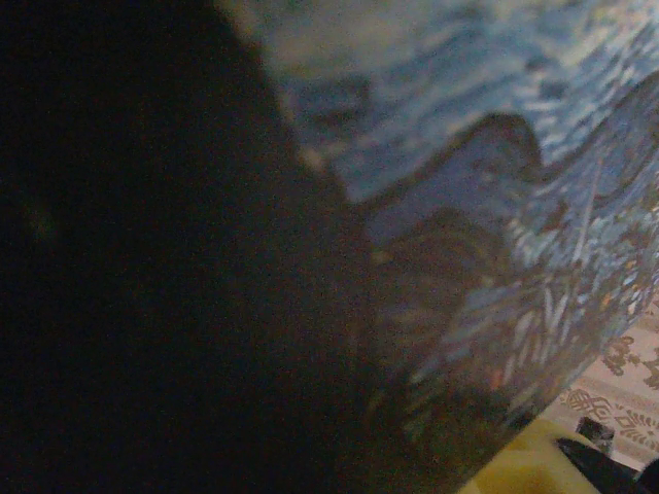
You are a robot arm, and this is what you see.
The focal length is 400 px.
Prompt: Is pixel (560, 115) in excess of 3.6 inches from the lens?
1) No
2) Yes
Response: 1) No

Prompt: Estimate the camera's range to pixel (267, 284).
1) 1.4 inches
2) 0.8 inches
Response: 1) 1.4 inches

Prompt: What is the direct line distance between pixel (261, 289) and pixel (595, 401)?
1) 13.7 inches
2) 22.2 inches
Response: 2) 22.2 inches

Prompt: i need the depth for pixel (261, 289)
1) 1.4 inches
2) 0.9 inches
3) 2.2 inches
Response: 1) 1.4 inches

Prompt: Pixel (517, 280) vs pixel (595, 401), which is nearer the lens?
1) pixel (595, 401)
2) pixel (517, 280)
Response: 2) pixel (517, 280)

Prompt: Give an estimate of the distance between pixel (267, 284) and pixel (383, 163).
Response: 0.6 inches

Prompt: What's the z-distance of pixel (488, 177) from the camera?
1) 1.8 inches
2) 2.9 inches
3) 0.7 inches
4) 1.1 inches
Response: 1) 1.8 inches

